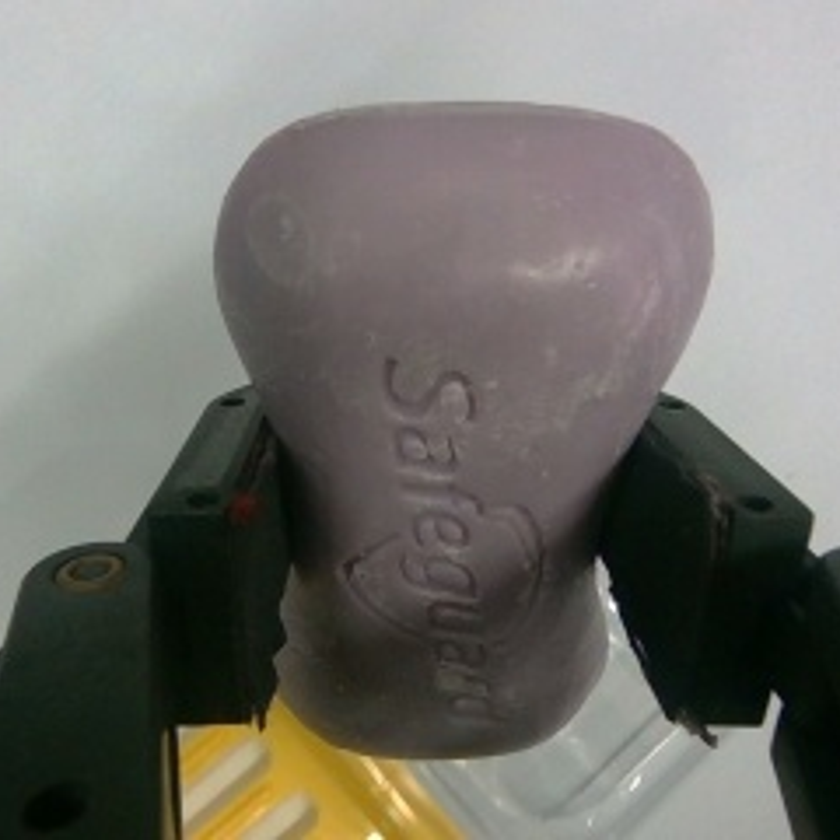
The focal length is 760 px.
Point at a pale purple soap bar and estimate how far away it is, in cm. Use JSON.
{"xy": [463, 243], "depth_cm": 6.8}
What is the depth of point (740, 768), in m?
0.192
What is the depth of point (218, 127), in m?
0.203
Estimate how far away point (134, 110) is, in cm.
20.3
